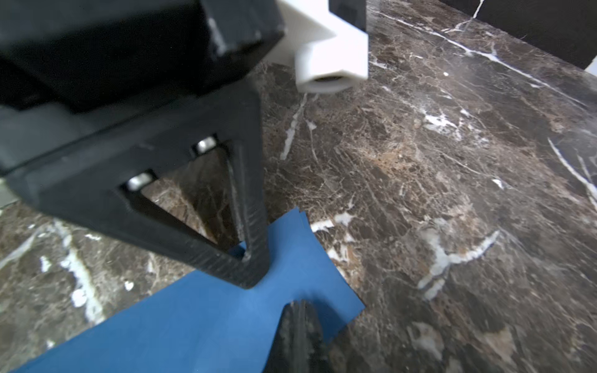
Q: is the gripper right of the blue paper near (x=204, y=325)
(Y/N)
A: Y
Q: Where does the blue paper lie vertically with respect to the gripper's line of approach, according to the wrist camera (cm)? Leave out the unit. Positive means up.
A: -0.7
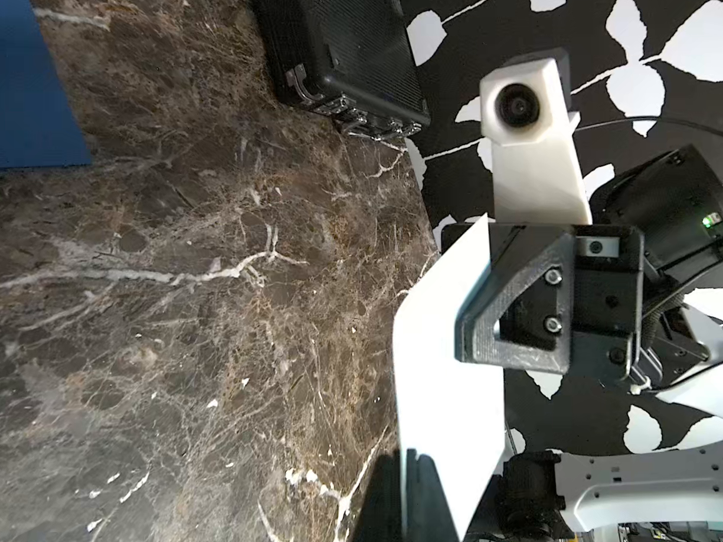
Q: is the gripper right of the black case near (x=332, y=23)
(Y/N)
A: Y
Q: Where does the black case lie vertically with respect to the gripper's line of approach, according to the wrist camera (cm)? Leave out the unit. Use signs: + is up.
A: 9.7
